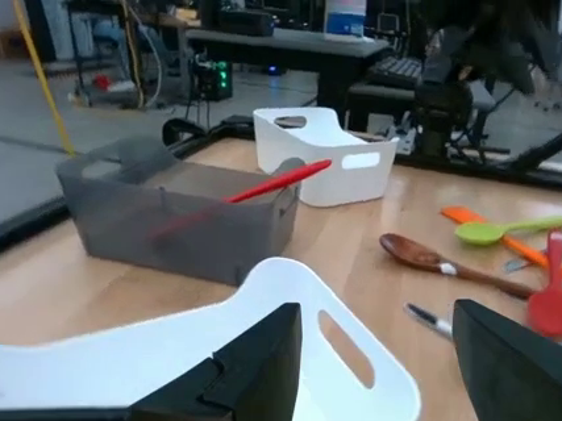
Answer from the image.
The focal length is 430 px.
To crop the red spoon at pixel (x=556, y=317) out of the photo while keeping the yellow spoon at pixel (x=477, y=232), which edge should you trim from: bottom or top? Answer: bottom
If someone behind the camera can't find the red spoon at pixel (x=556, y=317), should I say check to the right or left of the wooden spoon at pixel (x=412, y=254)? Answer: right
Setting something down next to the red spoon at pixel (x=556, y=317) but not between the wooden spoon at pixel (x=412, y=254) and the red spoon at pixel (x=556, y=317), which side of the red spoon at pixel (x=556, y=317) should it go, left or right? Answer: right
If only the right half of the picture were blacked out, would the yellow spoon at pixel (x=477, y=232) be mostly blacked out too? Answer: yes
